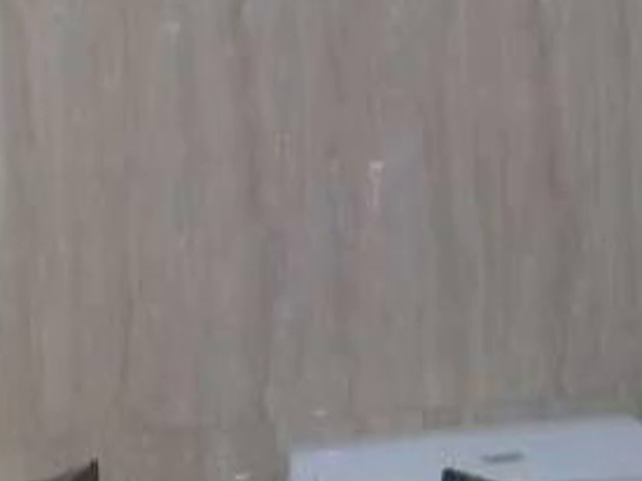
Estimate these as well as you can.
From the camera, how far is the spot at (250, 276)?
A) 92.8 centimetres
B) 134.2 centimetres
A)

What distance is the spot at (566, 274) from the camera at?
A) 57.1 centimetres
B) 102.0 centimetres
B)

The spot at (180, 274) is how far from the camera?
A) 140.3 centimetres
B) 91.2 centimetres
B)

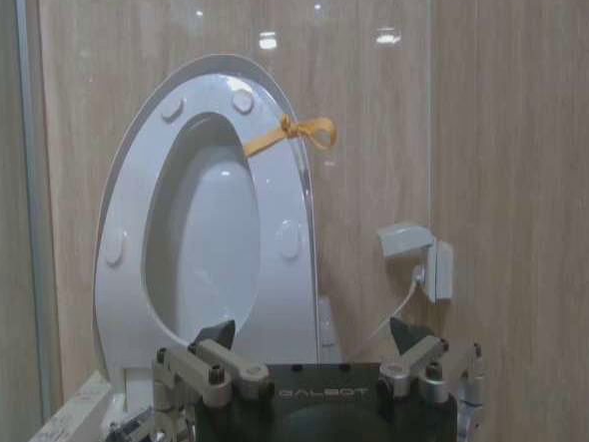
From the camera, how far is the spot at (171, 290)?
A) 415.1 centimetres
B) 217.1 centimetres
C) 113.5 centimetres
D) 59.4 centimetres
D)

What distance is the spot at (207, 35) from the camera at?
A) 27.2 centimetres
B) 157.4 centimetres
C) 48.8 centimetres
D) 87.7 centimetres
D)

The spot at (276, 293) is how far from the camera?
A) 106.7 centimetres
B) 50.2 centimetres
B)

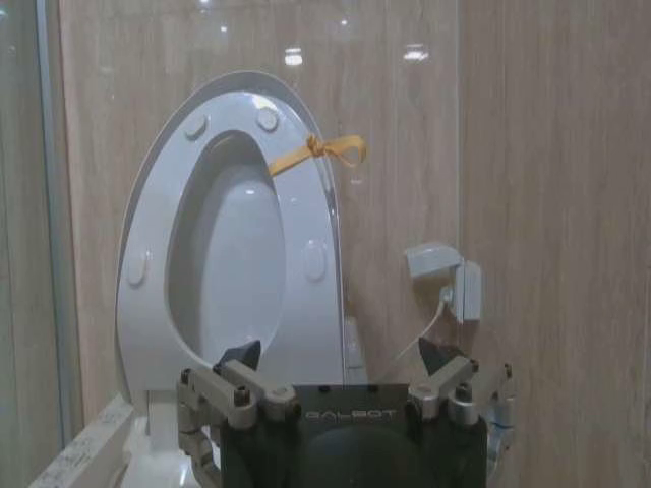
From the camera, how far is the spot at (41, 332)?
A) 144.0 centimetres
B) 81.8 centimetres
B)

What distance is the spot at (109, 252) from the camera at?
A) 176.4 centimetres
B) 86.5 centimetres
B)

The spot at (533, 158) is how far from the camera?
A) 24.4 centimetres
B) 48.5 centimetres
C) 34.4 centimetres
D) 68.3 centimetres
B)

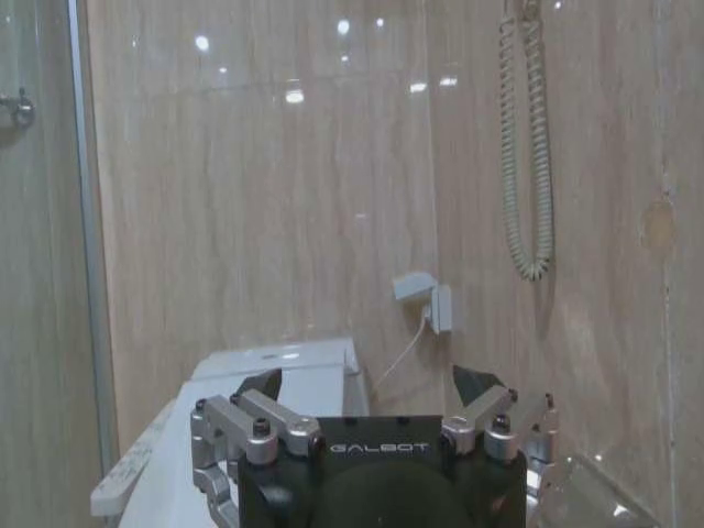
From the camera, how far is the spot at (111, 353)?
A) 100.9 centimetres
B) 45.7 centimetres
C) 67.9 centimetres
D) 30.8 centimetres
A)

What distance is the spot at (185, 165) from the camera at?
A) 100.8 centimetres
B) 321.2 centimetres
C) 180.0 centimetres
D) 573.3 centimetres
A)

The spot at (420, 117) is how far from the camera?
A) 100.8 centimetres
B) 53.7 centimetres
C) 15.2 centimetres
D) 28.6 centimetres
A)

